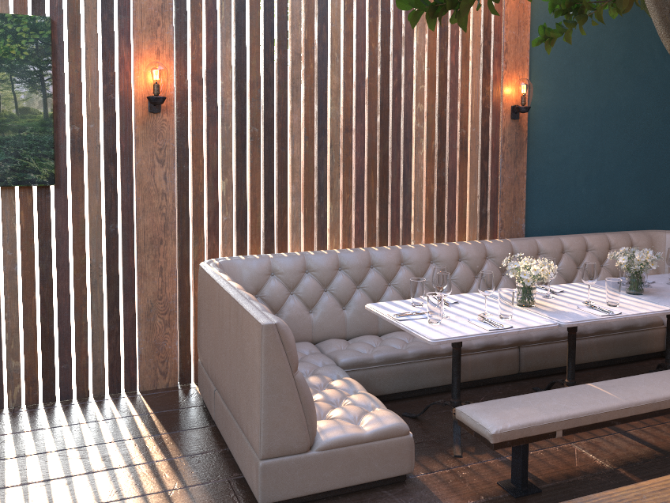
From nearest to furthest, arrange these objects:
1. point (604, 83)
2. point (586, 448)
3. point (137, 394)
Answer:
1. point (586, 448)
2. point (137, 394)
3. point (604, 83)

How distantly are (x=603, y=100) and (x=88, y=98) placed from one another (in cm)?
407

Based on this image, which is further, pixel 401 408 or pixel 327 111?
pixel 327 111

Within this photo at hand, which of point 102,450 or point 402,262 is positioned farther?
point 402,262

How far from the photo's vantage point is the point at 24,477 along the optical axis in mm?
3568

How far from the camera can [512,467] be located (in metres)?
3.41

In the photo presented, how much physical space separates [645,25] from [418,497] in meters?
4.56

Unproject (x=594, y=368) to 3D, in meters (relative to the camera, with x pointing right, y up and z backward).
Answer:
(1.87, -0.84, -5.07)

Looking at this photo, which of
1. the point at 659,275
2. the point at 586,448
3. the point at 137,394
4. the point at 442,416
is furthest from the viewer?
the point at 659,275

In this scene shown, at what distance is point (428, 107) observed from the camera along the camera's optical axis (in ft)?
16.8

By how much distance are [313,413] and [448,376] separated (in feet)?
5.20

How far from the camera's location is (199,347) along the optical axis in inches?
174

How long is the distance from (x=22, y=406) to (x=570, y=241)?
4074 millimetres

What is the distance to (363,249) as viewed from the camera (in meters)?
4.95

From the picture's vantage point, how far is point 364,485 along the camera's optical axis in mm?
3395

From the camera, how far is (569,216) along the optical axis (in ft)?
19.0

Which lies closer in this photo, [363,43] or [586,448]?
[586,448]

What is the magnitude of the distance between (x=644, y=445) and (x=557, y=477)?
0.67 metres

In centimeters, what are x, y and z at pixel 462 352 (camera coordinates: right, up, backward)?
(84, -65, -462)

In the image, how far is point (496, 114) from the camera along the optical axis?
5.34m

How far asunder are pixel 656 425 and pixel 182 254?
3.07m

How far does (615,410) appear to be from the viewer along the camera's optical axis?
11.0 ft

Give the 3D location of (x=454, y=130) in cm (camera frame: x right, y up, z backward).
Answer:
(91, 91, -523)
